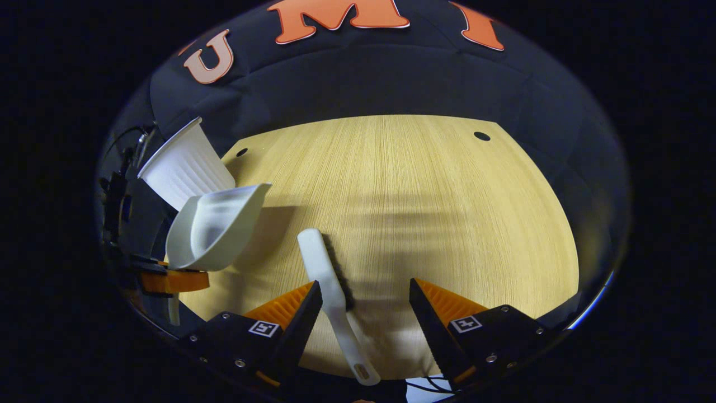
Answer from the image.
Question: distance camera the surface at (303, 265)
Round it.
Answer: ~8 in

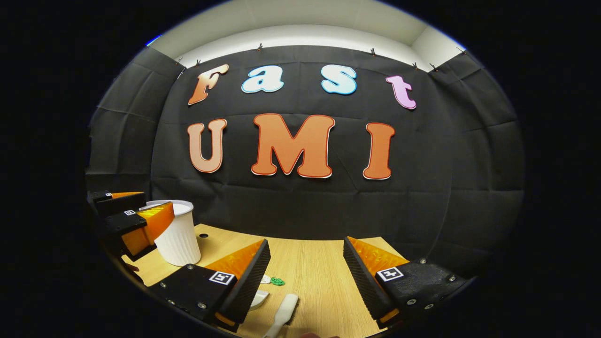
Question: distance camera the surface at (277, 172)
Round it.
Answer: ~24 in

